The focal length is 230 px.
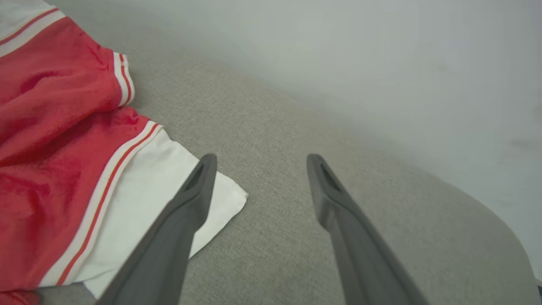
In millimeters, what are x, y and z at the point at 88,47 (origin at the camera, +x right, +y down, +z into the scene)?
(-215, -124, 247)

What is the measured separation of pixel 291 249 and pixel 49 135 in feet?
0.781

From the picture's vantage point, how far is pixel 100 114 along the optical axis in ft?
0.711

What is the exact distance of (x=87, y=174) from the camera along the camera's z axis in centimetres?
18.6

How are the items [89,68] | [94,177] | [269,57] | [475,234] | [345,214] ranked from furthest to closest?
[269,57]
[475,234]
[89,68]
[94,177]
[345,214]

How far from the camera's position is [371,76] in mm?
441

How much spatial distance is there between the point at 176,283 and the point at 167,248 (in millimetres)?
10

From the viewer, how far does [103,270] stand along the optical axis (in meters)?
0.157

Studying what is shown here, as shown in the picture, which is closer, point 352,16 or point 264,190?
point 264,190

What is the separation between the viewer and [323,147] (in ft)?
0.983

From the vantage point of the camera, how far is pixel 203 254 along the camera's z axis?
18.8cm

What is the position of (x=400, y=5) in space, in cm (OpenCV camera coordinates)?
(20.2, -22.8, 34.8)

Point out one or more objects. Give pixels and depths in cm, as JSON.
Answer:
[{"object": "pale wall", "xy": [381, 51], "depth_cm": 40.4}, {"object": "garment", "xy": [54, 135], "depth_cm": 18.6}]

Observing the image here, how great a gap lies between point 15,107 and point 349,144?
0.363m

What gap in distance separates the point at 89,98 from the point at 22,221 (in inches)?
4.62

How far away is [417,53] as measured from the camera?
1.259ft

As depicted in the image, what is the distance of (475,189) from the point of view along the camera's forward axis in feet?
1.693
